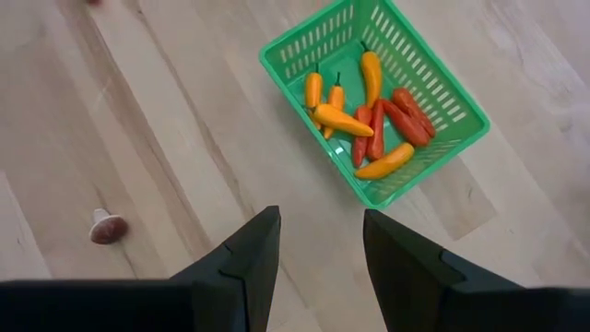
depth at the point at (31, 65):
29.3 centimetres
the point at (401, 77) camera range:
26.8 centimetres
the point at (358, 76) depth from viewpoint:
28.3 centimetres
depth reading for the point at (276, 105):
28.4 centimetres
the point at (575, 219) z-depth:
26.4 centimetres
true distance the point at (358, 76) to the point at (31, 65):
32.0 centimetres
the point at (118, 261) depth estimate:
26.5 centimetres
